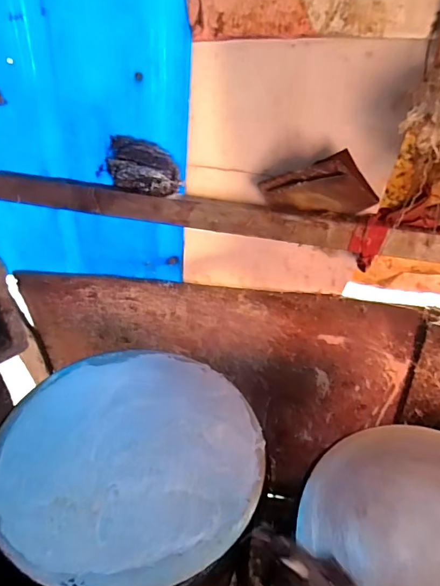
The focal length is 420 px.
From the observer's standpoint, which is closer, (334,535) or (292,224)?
(334,535)

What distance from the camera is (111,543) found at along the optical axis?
19.23 inches

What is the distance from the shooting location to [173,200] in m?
0.704

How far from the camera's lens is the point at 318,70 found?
59.2 centimetres

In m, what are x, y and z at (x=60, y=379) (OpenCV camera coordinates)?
(-0.255, 0.139, 0.677)

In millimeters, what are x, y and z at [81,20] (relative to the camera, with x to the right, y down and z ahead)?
(-201, -396, 625)

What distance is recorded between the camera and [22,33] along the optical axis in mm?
651

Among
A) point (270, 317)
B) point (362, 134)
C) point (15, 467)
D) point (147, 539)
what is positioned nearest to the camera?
point (147, 539)

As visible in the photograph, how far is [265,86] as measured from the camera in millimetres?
616

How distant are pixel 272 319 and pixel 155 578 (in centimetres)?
50.6

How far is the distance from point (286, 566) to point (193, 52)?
2.121 feet

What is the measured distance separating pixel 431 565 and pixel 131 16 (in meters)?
0.803

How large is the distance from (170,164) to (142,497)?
510 millimetres

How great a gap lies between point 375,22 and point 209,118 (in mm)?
248

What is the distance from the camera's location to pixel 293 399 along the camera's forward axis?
3.292 ft

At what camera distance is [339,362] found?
0.899 meters

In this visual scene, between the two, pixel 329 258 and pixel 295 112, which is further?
pixel 329 258

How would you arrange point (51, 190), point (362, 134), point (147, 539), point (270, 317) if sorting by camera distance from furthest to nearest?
point (270, 317), point (51, 190), point (362, 134), point (147, 539)

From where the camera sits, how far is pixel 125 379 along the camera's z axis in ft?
2.193

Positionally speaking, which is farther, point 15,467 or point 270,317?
point 270,317

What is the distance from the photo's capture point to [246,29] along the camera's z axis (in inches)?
21.66

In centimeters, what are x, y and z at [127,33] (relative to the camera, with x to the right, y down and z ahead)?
(-13.3, -37.2, 61.8)

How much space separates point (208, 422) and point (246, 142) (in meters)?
0.435
